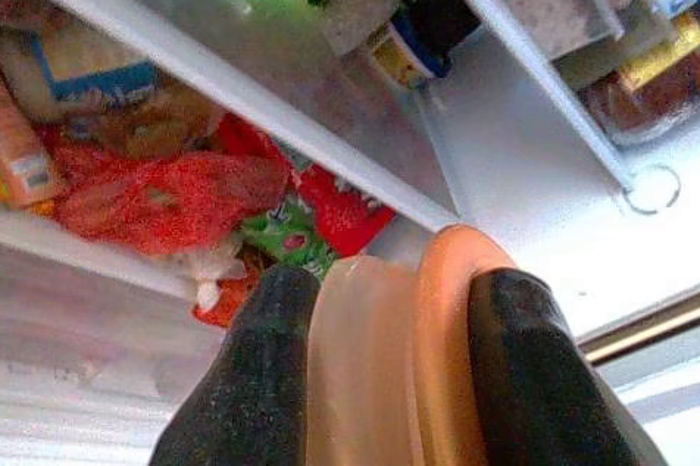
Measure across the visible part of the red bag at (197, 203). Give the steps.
True size ≈ 17.3 cm
Edge pixels: (65, 197), (271, 207)
Size in pixels = √((271 - 65)² + (207 - 197)²) = 206 px
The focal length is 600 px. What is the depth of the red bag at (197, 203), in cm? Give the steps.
Depth = focal length × true size / size in pixels = 600 × 17.3 / 206 = 50.4 cm
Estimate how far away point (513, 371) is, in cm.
6.9
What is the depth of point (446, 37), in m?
0.681
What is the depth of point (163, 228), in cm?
51.9
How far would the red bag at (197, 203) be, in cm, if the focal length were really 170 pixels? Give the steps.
Depth = focal length × true size / size in pixels = 170 × 17.3 / 206 = 14.3 cm
